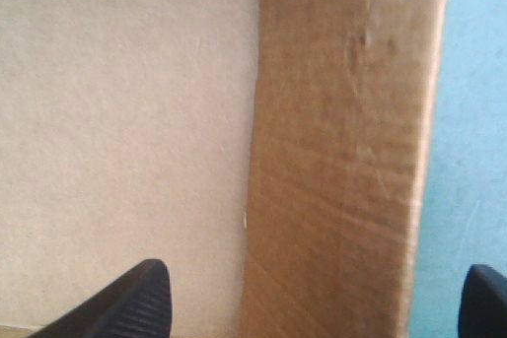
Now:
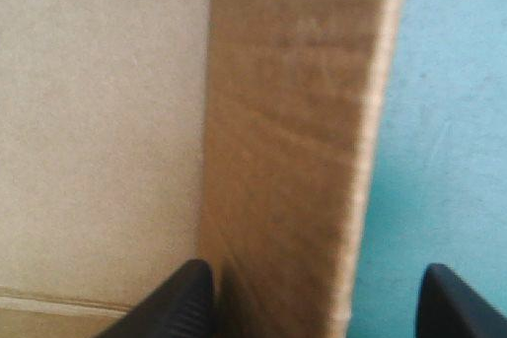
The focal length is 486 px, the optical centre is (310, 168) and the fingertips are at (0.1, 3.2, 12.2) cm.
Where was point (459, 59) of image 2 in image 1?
[488, 150]
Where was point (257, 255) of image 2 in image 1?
[328, 300]
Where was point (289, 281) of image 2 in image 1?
[361, 317]
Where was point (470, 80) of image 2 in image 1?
[497, 166]
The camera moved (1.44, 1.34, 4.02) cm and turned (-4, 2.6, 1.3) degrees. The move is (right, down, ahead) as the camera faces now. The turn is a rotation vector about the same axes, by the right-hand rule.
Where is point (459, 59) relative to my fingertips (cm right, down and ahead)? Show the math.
In image 1: (488, 150)
Lens distortion: small
Without the rotation = (488, 150) rotated by (4, -2.6, -1.3) degrees = (463, 113)
Disparity in y = 113 − 59 = 54 px
Pixels from centre = 113 − 168 = -55 px
Depth = (focal length × move down − pixels from centre × move ahead) ÷ disparity = (486 × 1.34 − (-55) × 4.02) ÷ 54 = (651.24 − (-221.1)) ÷ 54 = 872.34 ÷ 54 = 16.2 cm
Right of the camera = (x − centre x) × depth ÷ focal length = (459 − 310) × 16.2 ÷ 486 = 5.0 cm
Down from the camera = (y − centre y) × depth ÷ focal length = (59 − 168) × 16.2 ÷ 486 = -3.6 cm
From the fingertips = (right, down, depth) − fingertips = (5.0, -3.6, 16.2) − (0.1, 3.2, 12.2) = (4.9, -6.8, 4.0) cm
Would the fingertips close on that exact spot? no
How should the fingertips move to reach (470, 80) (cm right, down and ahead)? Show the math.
In image 1: (497, 166)
Lens distortion: small
Without the rotation = (497, 166) rotated by (4, -2.6, -1.3) degrees = (472, 128)
Disparity in y = 128 − 80 = 48 px
Pixels from centre = 128 − 168 = -40 px
Depth = (focal length × move down − pixels from centre × move ahead) ÷ disparity = (486 × 1.34 − (-40) × 4.02) ÷ 48 = (651.24 − (-160.8)) ÷ 48 = 812.04 ÷ 48 = 16.9 cm
Right of the camera = (x − centre x) × depth ÷ focal length = (470 − 310) × 16.9 ÷ 486 = 5.6 cm
Down from the camera = (y − centre y) × depth ÷ focal length = (80 − 168) × 16.9 ÷ 486 = -3.1 cm
From the fingertips = (right, down, depth) − fingertips = (5.6, -3.1, 16.9) − (0.1, 3.2, 12.2) = (5.5, -6.3, 4.7) cm
Would the fingertips close on that exact spot? no
